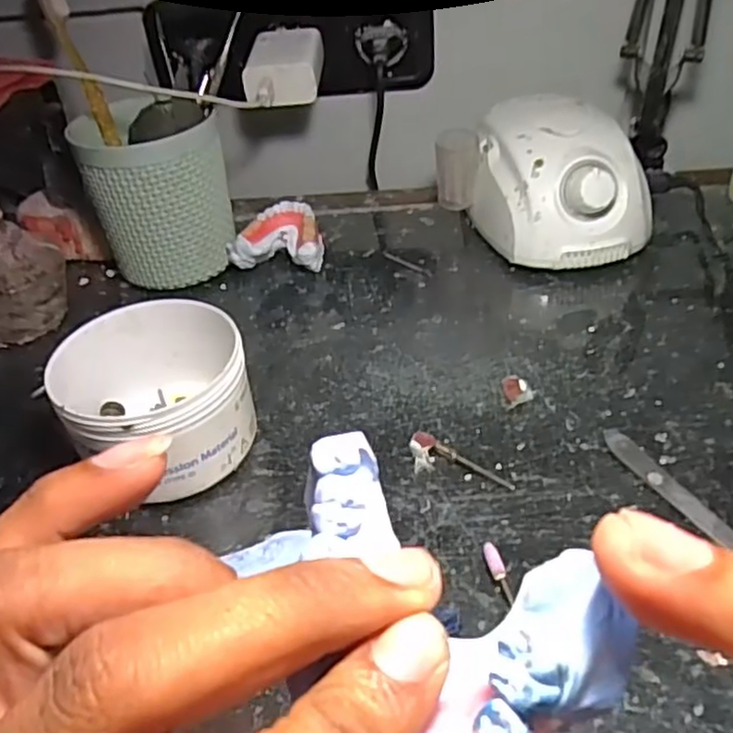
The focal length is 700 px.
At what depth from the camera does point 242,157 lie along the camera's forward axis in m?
0.600

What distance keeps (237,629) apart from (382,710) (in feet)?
0.079

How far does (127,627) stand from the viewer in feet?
0.325

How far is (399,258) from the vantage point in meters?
0.506

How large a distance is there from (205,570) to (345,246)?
0.427 m

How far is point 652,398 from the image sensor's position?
378mm

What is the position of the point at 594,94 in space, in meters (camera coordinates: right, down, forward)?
(0.187, -0.223, 0.572)

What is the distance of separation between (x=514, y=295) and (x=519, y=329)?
0.119 ft

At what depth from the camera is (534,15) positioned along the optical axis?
0.587 m

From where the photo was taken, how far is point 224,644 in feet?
0.322

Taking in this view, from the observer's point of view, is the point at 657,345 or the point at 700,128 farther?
the point at 700,128

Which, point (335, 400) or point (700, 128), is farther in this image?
point (700, 128)

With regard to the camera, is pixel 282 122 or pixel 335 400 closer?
pixel 335 400

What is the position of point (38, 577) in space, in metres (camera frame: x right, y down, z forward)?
(-0.050, 0.032, 0.105)

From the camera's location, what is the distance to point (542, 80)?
1.992 feet

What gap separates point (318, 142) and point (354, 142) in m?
0.031

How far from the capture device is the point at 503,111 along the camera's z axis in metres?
0.518

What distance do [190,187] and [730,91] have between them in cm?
43.4

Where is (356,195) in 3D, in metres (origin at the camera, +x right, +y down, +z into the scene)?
(-0.008, -0.146, 0.594)

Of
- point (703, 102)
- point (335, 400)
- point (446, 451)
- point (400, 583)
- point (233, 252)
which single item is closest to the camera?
point (400, 583)

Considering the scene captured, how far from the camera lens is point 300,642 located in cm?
10.3

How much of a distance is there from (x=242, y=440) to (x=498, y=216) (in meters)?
0.249

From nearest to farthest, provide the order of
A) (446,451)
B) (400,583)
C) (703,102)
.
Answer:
(400,583) < (446,451) < (703,102)
